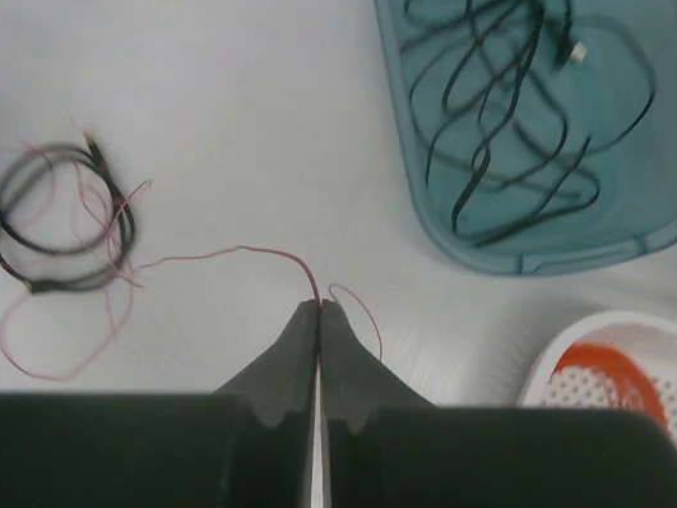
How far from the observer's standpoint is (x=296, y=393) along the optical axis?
7.9 centimetres

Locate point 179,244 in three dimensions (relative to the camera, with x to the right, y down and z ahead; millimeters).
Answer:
(-157, -9, 483)

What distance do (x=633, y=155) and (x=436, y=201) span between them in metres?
0.186

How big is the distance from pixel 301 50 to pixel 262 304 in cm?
26.4

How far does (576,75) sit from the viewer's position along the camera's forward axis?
1.645 feet

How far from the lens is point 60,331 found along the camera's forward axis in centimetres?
47.1

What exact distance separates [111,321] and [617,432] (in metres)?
0.503

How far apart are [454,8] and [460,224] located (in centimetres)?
21.2

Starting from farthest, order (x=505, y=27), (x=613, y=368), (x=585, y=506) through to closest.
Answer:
(x=505, y=27) → (x=613, y=368) → (x=585, y=506)

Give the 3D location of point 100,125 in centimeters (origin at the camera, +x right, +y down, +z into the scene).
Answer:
(-24.5, -13.2, 50.1)

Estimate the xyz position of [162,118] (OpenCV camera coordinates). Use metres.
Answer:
(-0.180, -0.139, 0.502)

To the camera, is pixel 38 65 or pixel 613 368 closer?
pixel 613 368

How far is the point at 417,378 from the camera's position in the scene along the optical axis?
18.35 inches

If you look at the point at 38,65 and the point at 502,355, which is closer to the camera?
the point at 502,355

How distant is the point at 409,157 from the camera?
0.411 meters

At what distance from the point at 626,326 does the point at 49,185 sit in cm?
54.5

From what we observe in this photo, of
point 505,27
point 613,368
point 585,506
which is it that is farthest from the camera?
point 505,27

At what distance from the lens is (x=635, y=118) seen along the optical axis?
0.472 meters

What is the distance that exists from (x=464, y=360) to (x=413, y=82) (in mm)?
276

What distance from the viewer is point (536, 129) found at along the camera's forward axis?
19.53 inches

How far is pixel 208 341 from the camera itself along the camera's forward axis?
47.0 centimetres

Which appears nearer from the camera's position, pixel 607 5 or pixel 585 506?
pixel 585 506

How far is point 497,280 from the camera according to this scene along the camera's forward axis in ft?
1.578
